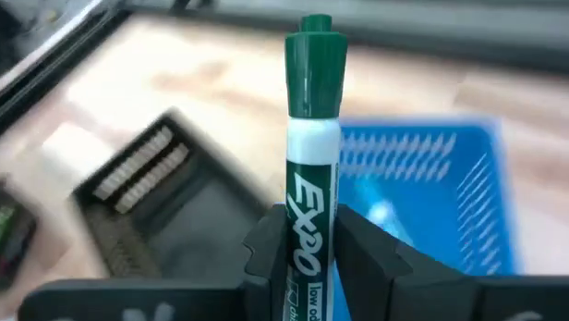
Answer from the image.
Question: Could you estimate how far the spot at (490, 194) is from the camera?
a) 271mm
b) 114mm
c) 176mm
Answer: c

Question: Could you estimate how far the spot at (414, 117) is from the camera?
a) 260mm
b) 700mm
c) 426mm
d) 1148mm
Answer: a

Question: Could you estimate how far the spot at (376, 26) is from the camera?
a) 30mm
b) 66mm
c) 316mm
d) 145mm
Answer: c

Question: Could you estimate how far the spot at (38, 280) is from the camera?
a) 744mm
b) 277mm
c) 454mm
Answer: b

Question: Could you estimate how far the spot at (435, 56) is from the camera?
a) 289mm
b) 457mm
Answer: a

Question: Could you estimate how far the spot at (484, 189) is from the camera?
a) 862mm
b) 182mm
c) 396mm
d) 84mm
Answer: b

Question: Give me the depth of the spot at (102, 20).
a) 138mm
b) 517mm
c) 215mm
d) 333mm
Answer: b

